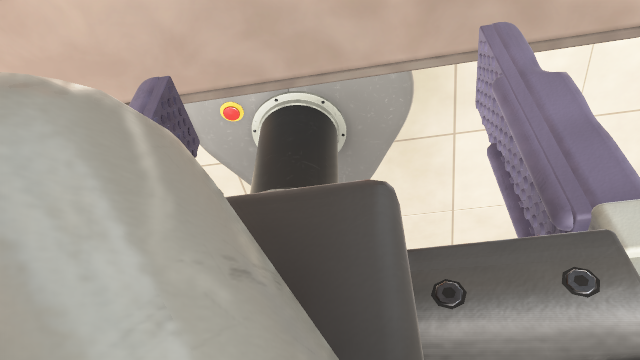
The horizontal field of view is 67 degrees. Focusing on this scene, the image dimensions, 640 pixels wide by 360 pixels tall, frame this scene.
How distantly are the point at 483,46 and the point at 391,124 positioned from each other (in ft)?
2.84

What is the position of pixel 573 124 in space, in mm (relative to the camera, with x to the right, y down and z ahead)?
(54, -12, 102)

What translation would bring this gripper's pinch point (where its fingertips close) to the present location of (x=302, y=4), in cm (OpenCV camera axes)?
(-1.4, -9.5, 18.6)

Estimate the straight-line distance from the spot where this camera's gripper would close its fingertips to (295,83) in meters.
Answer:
0.24

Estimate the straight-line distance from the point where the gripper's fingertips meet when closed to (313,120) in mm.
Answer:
759

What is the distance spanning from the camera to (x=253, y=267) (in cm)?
3.0

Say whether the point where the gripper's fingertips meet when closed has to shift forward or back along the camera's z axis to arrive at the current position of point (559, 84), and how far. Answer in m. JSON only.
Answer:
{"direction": "back", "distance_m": 0.043}

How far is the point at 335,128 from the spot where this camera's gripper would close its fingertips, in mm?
815

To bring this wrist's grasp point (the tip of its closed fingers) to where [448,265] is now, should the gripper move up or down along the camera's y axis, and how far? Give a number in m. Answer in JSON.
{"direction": "down", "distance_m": 0.042}

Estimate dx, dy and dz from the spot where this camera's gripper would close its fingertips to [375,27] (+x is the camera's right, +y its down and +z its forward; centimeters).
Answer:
(3.9, -8.3, 19.8)

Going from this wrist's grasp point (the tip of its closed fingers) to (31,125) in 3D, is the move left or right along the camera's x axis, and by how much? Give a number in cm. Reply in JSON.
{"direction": "left", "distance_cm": 1.7}

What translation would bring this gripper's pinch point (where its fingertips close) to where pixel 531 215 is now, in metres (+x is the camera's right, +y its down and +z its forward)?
(0.047, 0.038, -0.043)

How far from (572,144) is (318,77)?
0.30 metres

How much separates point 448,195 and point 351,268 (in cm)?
151.2

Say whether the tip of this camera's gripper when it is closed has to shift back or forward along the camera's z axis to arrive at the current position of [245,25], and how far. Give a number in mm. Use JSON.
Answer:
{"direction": "forward", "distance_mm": 198}

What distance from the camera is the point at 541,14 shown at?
13.57 inches

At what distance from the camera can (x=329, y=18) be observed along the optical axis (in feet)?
1.14

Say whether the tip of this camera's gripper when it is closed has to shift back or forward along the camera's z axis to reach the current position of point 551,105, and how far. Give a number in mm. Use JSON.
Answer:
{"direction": "back", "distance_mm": 48}

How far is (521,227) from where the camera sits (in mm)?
114

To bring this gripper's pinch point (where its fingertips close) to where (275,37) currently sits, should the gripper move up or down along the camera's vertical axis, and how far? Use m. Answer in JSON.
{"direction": "up", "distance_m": 0.077}
